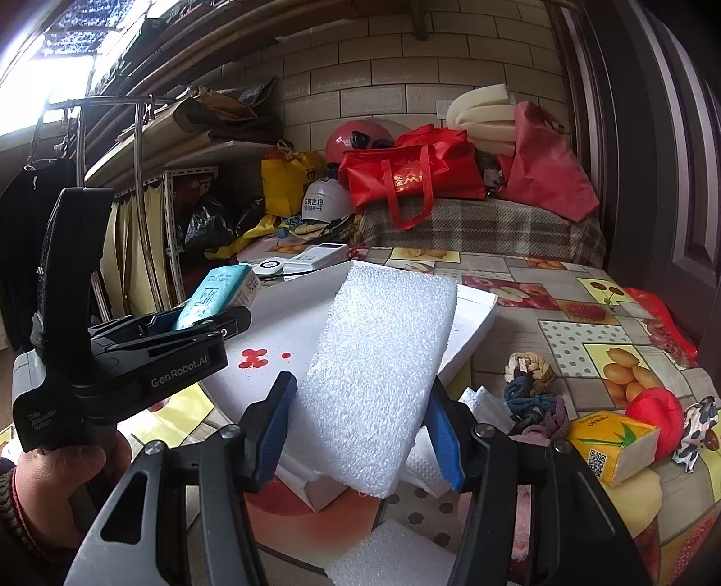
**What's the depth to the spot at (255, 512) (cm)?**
Approximately 12.9 centimetres.

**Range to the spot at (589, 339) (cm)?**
Approximately 27.0 centimetres.

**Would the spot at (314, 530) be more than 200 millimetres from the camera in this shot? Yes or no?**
No.

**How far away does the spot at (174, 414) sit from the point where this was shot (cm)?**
Approximately 19.9 centimetres.

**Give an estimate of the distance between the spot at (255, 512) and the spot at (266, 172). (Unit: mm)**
Approximately 963 millimetres.

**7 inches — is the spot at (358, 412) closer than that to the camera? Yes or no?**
Yes.

